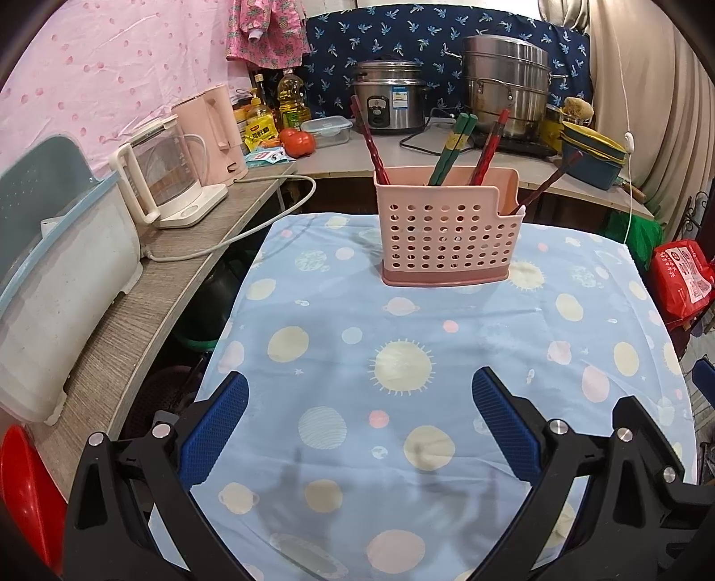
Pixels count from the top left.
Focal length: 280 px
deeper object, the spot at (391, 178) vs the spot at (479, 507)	the spot at (391, 178)
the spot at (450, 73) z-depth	0.800 meters
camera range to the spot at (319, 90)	0.959 meters
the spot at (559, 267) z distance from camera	0.357 meters
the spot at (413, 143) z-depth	0.719 meters
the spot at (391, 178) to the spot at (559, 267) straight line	0.303 meters
